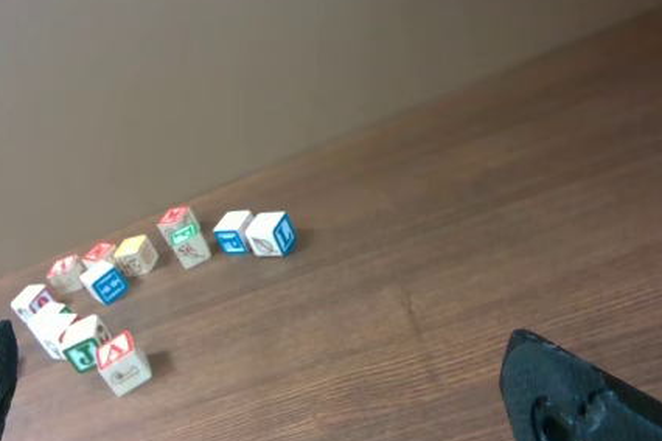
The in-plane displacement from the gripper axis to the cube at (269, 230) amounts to 7 mm right and 162 mm down.
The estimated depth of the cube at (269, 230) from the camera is 444 mm.
